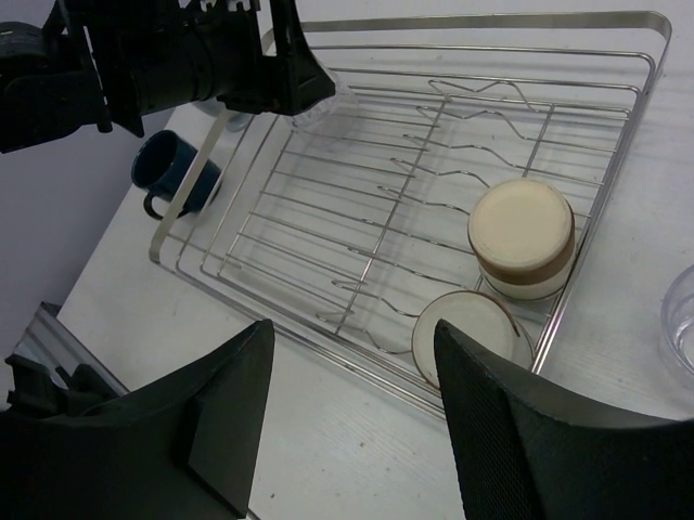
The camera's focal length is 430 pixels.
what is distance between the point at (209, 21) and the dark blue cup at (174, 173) about 26.0 centimeters
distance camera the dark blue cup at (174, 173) about 54.8 centimeters
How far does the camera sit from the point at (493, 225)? about 28.6 centimeters
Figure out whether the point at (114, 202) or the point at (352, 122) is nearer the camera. the point at (352, 122)
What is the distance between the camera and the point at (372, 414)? about 39.4 centimeters
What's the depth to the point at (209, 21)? about 33.0 centimeters
